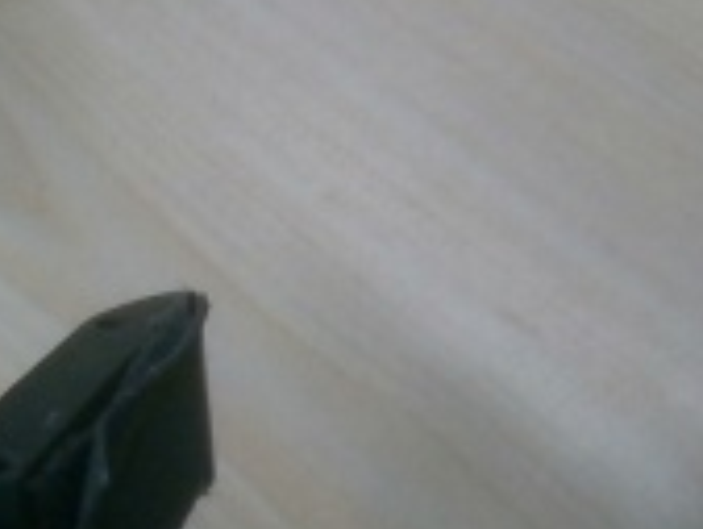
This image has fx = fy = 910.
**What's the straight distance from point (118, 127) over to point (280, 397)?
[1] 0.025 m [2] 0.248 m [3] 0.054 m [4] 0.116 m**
3

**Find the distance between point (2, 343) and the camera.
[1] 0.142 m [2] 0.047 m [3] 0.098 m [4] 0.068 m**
1

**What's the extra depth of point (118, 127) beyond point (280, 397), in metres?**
0.021 m

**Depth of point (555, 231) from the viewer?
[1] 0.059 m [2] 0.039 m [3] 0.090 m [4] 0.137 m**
4

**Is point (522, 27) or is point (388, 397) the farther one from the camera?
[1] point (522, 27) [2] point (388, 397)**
1

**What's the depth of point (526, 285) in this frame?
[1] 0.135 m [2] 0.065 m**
1

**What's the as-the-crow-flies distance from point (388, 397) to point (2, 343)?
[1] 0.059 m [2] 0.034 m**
1

